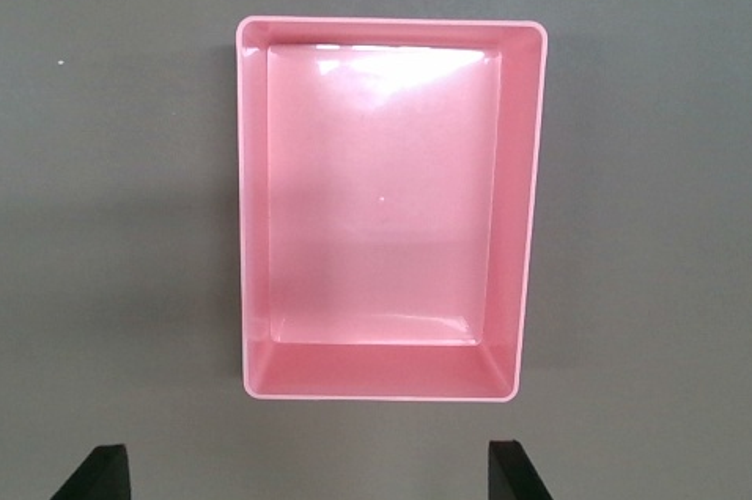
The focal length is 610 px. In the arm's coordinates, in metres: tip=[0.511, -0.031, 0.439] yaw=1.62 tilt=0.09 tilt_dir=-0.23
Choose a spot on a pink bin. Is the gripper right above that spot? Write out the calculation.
Pink bin: pixel (389, 129)
Going straight down, the gripper lands at: (345, 199)
Gap right in the picture ≈ 0.042 m
Gap up in the picture ≈ 0.067 m
Picture right, in the arm's axes = (cos(yaw), sin(yaw)) = (cos(1.62), sin(1.62)) = (-0.049, 0.999)
Picture up, in the arm's axes = (-sin(yaw), cos(yaw)) = (-0.999, -0.049)
Move = gap right × picture right + gap up × picture up = 0.042 × (-0.049, 0.999) + 0.067 × (-0.999, -0.049) = (-0.069, 0.039) m
New position = tip + move = (0.511, -0.031) + (-0.069, 0.039) = (0.442, 0.008) m
Length of the move = √((-0.069)² + 0.039²) = 0.079 m
Lined up (within 0.02 m)? 0.079 ≥ 0.02, so no
